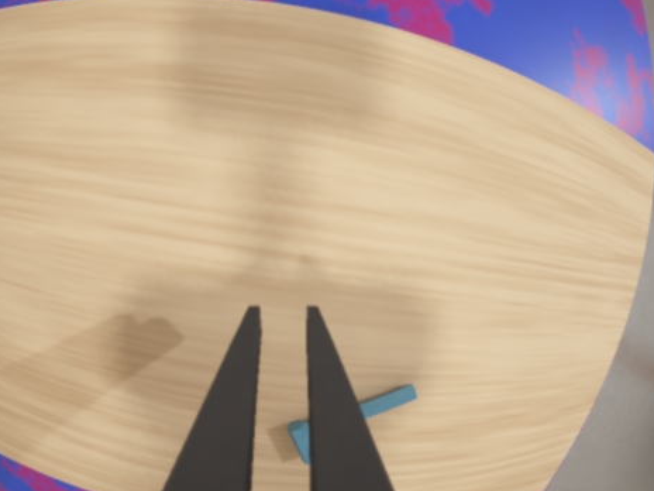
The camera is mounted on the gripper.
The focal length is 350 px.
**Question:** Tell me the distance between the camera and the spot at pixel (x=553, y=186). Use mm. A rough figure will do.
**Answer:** 149

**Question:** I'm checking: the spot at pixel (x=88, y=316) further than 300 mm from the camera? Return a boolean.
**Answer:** false

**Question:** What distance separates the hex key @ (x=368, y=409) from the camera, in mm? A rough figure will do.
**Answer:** 145

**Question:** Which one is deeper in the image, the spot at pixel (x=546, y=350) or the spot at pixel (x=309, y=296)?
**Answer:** spot at pixel (x=546, y=350)

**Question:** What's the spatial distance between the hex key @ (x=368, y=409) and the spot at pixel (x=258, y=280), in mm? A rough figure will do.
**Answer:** 76

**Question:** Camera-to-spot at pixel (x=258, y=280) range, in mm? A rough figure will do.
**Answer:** 133

